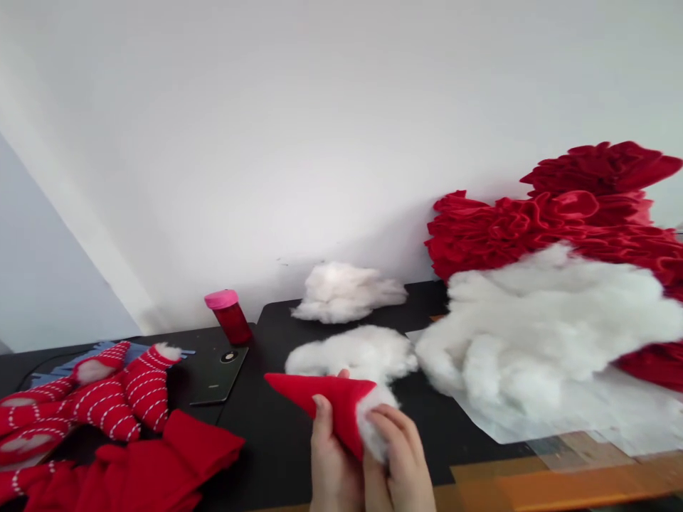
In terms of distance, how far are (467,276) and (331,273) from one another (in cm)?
30.5

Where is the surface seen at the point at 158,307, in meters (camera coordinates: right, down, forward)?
(-0.616, 0.231, 0.690)

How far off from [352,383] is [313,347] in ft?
0.70

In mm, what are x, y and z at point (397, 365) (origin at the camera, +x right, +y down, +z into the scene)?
(94, 253, 399)

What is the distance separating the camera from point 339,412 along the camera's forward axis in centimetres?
24.8

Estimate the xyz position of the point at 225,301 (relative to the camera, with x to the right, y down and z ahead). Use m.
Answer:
(-0.276, 0.143, 0.505)

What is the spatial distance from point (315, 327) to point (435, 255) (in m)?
0.45

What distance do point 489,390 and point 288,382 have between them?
30.1 cm

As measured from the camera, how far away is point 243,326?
564 millimetres

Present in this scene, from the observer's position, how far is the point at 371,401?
0.26 metres

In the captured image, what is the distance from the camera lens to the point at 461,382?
0.38 meters

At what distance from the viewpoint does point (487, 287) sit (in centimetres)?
47.0

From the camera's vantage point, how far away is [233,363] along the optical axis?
0.48 meters

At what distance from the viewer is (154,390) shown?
380mm

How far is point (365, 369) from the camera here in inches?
15.15

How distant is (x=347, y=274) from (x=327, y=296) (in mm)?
98

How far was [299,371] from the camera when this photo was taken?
41.1 centimetres

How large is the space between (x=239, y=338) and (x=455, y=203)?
0.76 m
